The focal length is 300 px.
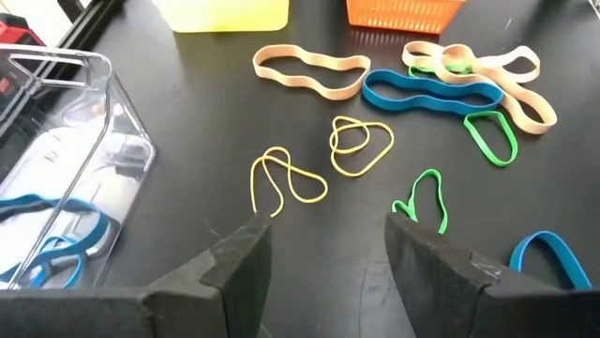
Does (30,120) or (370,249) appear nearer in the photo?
(370,249)

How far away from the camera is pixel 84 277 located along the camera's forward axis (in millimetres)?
266

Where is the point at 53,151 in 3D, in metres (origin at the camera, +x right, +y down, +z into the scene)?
(-0.278, -0.023, 0.335)

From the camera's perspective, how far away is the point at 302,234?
0.281 m

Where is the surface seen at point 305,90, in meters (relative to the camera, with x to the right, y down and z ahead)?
(0.003, -0.099, 0.370)

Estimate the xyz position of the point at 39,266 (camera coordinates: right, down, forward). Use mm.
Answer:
(-235, 84, 269)

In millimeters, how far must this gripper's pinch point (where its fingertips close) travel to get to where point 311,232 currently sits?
175

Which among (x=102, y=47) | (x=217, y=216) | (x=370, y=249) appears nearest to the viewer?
(x=370, y=249)

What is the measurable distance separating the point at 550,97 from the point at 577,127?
1.81 inches

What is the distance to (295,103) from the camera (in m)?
0.360

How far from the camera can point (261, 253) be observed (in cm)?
8.5

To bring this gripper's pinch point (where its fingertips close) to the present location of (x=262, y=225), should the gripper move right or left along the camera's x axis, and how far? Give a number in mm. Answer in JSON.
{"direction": "left", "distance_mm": 22}

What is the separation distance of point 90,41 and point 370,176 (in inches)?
17.26

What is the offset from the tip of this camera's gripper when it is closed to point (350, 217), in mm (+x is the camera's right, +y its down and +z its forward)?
(35, 24, 178)

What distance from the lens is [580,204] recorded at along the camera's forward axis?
0.286 m

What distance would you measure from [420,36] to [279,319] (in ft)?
1.285

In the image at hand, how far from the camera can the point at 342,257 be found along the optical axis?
0.269 metres

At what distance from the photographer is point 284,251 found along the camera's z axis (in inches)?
10.77

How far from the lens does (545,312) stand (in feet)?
0.138

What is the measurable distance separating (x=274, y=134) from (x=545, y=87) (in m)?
0.328

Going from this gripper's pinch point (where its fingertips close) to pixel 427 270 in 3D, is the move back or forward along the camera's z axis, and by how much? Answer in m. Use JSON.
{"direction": "back", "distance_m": 0.035}

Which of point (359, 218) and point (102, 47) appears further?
point (102, 47)

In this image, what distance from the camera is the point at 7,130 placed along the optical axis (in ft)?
1.102

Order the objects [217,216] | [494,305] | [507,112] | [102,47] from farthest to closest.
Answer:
[102,47] > [507,112] > [217,216] > [494,305]

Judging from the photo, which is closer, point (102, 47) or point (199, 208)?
point (199, 208)

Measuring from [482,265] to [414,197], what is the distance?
23.9 cm

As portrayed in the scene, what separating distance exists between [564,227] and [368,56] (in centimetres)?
28.0
